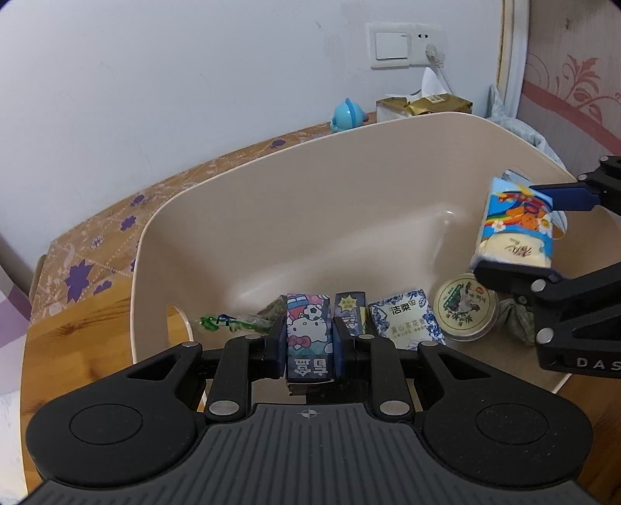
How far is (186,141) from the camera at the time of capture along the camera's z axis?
0.412 metres

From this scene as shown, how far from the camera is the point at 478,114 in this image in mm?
584

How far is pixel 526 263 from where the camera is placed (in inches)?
4.84

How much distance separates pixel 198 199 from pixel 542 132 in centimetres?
77.0

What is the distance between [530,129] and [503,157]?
0.379 meters

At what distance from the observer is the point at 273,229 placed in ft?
0.774

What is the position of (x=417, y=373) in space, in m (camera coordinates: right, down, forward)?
(0.038, 0.042, 0.090)

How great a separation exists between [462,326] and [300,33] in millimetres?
445

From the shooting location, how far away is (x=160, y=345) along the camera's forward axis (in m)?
0.131

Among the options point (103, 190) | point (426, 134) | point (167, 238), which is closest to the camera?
point (167, 238)

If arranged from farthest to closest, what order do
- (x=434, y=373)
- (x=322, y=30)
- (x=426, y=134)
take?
(x=322, y=30)
(x=426, y=134)
(x=434, y=373)

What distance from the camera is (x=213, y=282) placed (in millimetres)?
235

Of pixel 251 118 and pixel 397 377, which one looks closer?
pixel 397 377

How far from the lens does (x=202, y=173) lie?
425mm

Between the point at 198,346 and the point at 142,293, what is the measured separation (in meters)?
0.070

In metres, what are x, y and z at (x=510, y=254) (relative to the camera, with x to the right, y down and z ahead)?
(0.109, 0.000, 0.129)

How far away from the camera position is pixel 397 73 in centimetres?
45.2

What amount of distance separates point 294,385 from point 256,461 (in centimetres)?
8.0

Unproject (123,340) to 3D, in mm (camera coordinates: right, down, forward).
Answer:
(-194, 90, 247)

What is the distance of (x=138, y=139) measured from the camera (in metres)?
0.372

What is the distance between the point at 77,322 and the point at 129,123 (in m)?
0.297

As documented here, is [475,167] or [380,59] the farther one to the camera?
[380,59]

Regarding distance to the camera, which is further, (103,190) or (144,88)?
(103,190)
